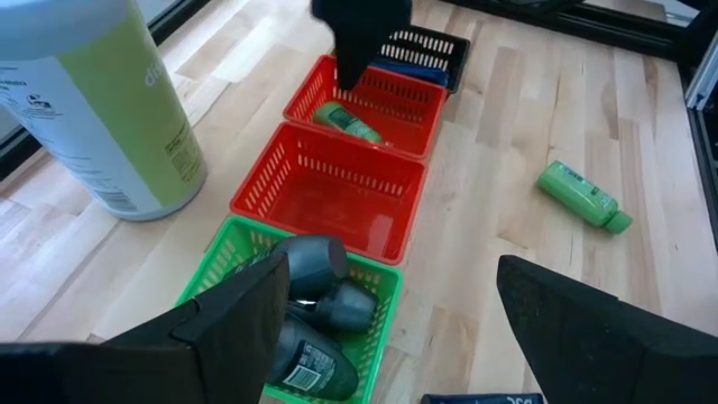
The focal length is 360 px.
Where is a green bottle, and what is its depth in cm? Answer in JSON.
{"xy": [562, 183], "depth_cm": 38.7}
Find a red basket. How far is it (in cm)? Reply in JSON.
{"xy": [395, 101], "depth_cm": 43.3}
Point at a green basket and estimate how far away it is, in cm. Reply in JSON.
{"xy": [245, 237], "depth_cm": 31.3}
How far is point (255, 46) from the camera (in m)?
0.510
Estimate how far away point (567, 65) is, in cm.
54.2
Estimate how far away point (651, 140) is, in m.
0.468
